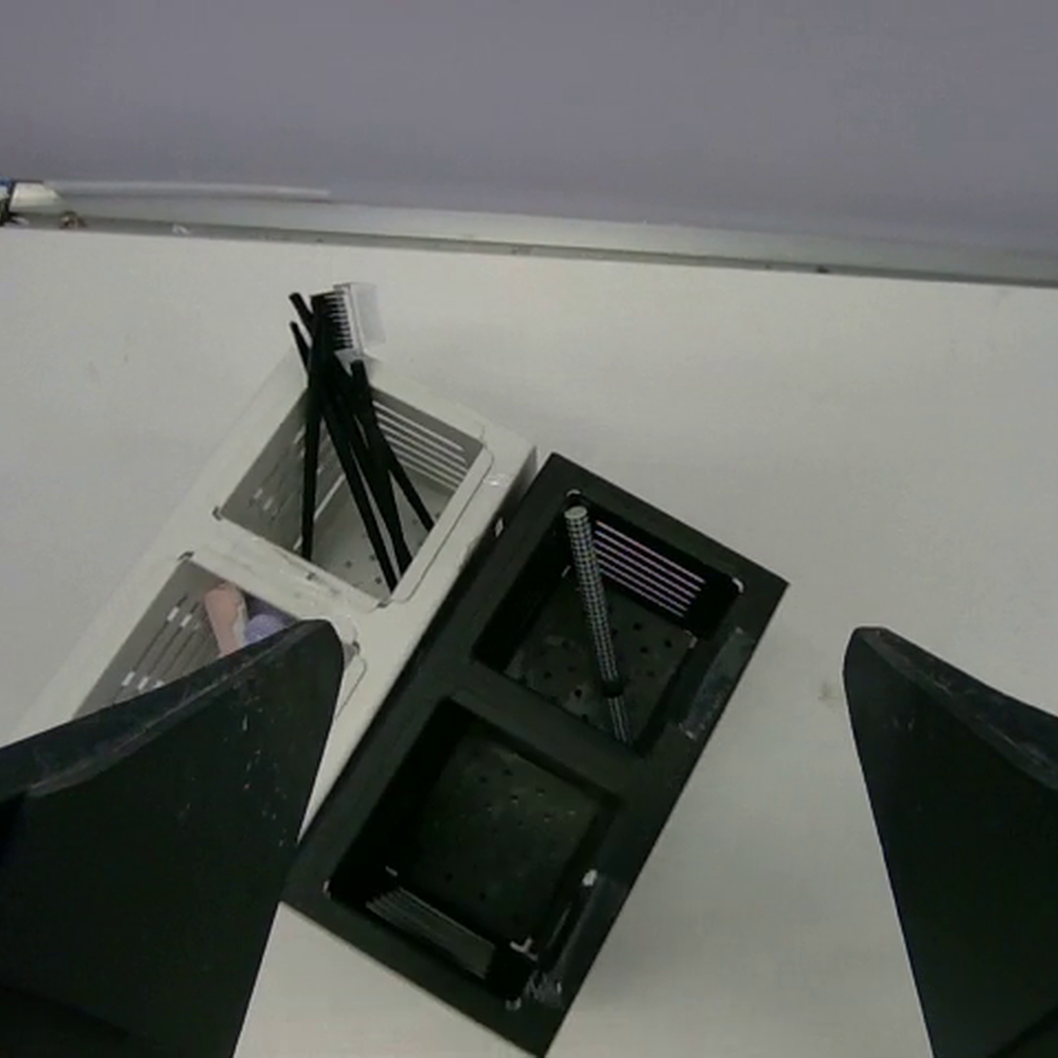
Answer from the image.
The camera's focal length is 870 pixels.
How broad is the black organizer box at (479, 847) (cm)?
10.6

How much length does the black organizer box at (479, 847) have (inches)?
7.3

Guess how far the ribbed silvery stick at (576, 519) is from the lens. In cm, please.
34.0

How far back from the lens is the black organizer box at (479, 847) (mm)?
394

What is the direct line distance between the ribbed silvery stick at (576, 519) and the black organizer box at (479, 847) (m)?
0.165

